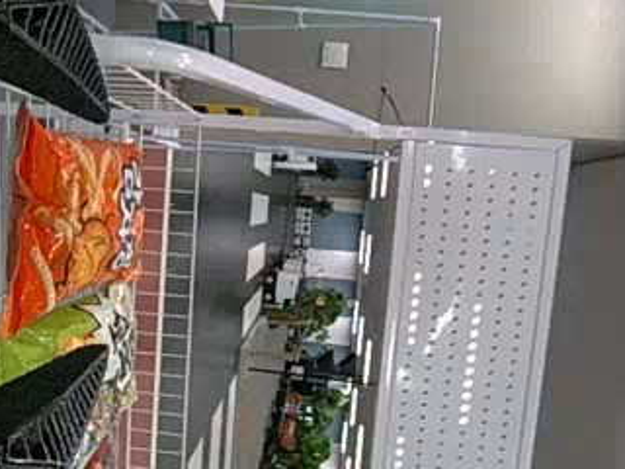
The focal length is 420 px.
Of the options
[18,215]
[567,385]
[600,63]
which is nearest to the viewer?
[18,215]

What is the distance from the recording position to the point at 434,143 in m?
0.52

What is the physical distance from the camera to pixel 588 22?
2079 millimetres

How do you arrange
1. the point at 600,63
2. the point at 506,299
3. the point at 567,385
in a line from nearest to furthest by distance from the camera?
the point at 506,299 < the point at 600,63 < the point at 567,385

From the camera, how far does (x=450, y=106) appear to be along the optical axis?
2138mm

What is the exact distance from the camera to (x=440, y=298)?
1.759ft

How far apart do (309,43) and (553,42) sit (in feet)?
3.82

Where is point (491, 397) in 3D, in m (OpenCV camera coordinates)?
(0.225, 0.207, 0.552)

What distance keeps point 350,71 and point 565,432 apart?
2.42 meters

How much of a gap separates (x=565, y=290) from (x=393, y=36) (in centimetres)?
188.2

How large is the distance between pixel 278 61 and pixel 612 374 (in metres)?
2.34

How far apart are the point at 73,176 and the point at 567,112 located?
7.701ft

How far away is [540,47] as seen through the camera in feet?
6.88

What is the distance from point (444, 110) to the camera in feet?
7.02

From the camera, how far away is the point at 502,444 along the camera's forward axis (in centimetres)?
56.0

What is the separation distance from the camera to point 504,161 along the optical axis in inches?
20.33

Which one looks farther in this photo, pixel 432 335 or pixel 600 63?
pixel 600 63

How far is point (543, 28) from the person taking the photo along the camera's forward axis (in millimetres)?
2088

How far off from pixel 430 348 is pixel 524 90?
1985 millimetres

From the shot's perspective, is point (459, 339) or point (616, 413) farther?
point (616, 413)

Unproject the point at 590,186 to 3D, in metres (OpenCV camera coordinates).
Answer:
(1.617, -0.280, 2.581)

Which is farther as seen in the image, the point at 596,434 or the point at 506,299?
the point at 596,434

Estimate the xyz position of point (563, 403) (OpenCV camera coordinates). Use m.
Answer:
(1.508, 1.020, 2.660)
